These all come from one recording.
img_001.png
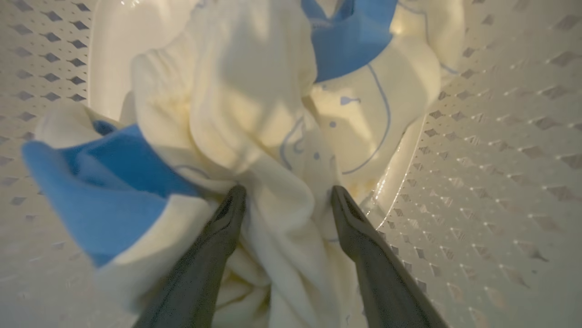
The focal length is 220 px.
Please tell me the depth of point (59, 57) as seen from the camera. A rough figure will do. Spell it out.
fourteen centimetres
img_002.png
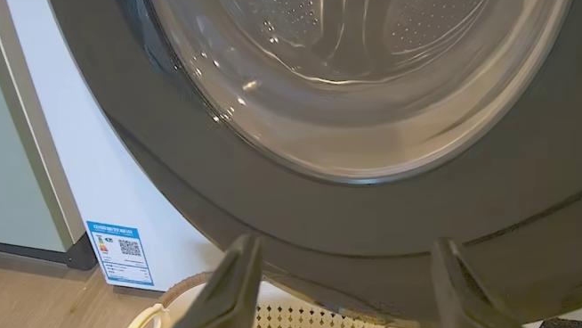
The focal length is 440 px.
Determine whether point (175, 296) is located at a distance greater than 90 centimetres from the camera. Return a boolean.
false
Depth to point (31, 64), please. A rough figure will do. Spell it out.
forty-five centimetres
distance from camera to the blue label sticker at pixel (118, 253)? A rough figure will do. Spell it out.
sixty centimetres
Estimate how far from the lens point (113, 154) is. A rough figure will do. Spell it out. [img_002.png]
fifty centimetres
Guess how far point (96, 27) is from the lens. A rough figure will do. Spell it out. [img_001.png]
fifteen centimetres
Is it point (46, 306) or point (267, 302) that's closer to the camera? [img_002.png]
point (267, 302)
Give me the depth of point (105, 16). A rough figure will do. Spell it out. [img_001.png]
fifteen centimetres
